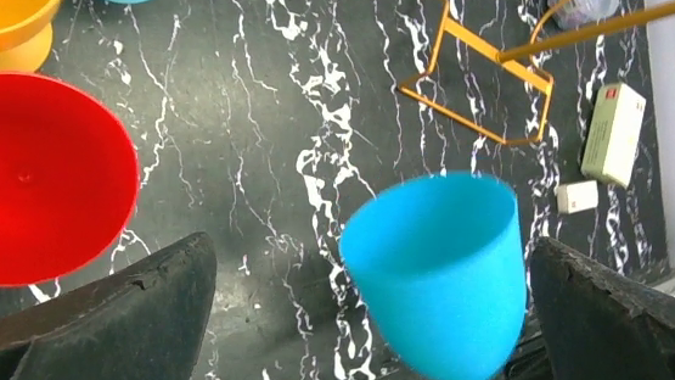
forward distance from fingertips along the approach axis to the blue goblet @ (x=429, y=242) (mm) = 74
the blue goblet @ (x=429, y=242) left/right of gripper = right
